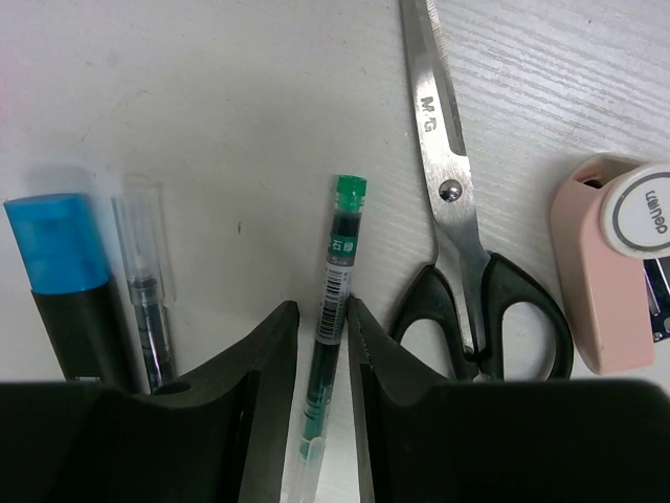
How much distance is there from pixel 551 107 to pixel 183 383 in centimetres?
12.5

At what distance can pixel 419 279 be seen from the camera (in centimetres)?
13.9

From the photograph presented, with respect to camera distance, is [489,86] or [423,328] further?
[423,328]

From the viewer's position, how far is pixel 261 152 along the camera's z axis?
0.135 m

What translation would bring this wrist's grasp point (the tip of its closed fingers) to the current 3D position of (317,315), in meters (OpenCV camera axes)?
(-0.002, 0.003, 0.002)

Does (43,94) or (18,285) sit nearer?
(43,94)

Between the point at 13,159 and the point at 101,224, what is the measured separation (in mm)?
36

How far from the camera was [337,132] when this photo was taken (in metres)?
0.132

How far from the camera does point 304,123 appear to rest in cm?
13.1

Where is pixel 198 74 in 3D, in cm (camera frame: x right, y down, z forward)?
(-4.4, -5.6, 12.9)

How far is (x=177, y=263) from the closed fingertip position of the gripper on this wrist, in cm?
5.5

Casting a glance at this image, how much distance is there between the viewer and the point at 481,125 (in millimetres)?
127

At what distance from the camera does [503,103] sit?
125mm

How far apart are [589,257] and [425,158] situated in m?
0.055

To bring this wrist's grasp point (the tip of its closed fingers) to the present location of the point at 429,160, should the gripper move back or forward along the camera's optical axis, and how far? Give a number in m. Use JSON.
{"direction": "back", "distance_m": 0.020}

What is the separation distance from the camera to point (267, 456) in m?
0.092

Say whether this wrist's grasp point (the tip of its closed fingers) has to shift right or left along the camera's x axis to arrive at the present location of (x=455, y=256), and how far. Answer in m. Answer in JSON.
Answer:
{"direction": "right", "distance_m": 0.045}

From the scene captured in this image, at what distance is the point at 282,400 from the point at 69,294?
8.6cm

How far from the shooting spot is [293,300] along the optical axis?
0.151 metres

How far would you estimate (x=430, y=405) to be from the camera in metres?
0.037

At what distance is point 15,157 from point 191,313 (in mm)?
81

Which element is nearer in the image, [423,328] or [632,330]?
[632,330]

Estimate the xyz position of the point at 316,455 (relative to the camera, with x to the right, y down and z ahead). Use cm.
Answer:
(-0.8, 8.3, 17.0)

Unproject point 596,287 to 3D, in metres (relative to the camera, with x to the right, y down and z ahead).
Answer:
(0.074, 0.010, 0.117)

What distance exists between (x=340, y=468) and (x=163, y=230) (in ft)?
0.397
